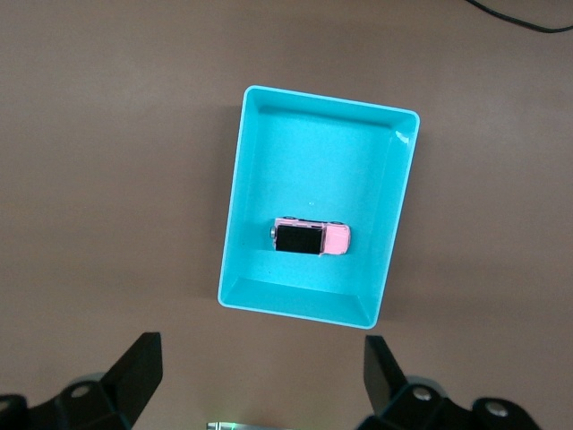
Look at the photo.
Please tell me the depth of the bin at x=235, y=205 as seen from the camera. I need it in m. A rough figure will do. 0.51 m, roughly.
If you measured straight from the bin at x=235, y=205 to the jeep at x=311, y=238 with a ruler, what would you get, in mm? Just about 129 mm.
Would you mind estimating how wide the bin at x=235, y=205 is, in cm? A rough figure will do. roughly 24 cm
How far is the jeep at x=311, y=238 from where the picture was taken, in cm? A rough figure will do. Approximately 54 cm.
